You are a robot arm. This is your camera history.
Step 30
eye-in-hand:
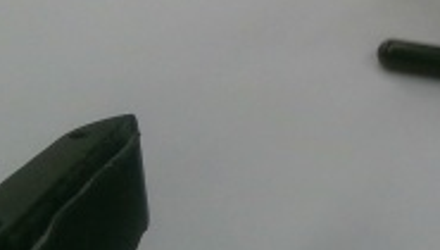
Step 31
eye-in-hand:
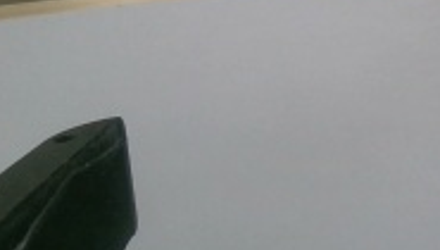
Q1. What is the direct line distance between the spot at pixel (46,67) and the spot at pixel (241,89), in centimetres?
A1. 12.7

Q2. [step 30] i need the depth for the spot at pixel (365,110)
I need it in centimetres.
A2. 24.8

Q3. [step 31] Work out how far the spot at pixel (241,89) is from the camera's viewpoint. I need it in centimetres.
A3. 32.6

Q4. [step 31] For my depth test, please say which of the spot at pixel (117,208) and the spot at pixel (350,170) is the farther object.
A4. spot at pixel (350,170)

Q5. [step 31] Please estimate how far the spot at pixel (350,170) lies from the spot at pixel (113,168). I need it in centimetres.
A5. 18.7

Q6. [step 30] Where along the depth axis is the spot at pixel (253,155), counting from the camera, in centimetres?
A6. 23.3

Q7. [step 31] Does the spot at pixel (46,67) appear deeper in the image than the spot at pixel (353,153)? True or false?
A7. True.

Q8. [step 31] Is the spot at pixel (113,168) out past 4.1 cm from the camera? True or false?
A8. True.

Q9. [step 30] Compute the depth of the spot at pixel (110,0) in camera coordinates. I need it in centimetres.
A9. 33.3

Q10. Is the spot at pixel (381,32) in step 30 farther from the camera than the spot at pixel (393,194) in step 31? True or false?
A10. True.

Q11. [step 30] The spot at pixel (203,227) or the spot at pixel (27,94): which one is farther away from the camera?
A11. spot at pixel (27,94)

